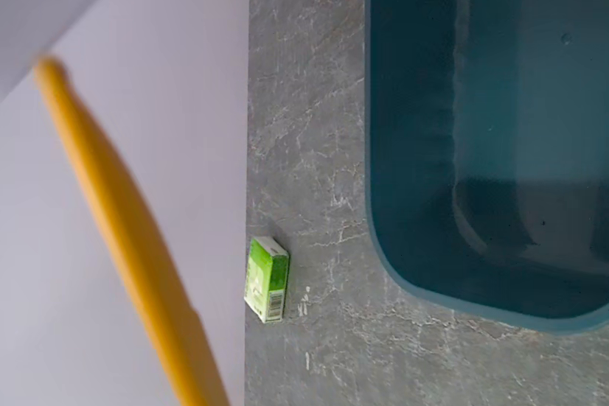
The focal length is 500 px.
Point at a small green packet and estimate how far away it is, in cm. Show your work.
Pixel: (265, 281)
Endpoints: (262, 320), (271, 239)
Size in the image = √((271 − 262)² + (320 − 239)²) = 81 px
Actual size ≈ 8.3 cm
Depth = focal length × actual size / size in the image = 500 × 8.3 / 81 = 51.2 cm
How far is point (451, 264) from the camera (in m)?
0.28
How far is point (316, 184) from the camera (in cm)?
47.2
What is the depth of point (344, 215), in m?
0.43
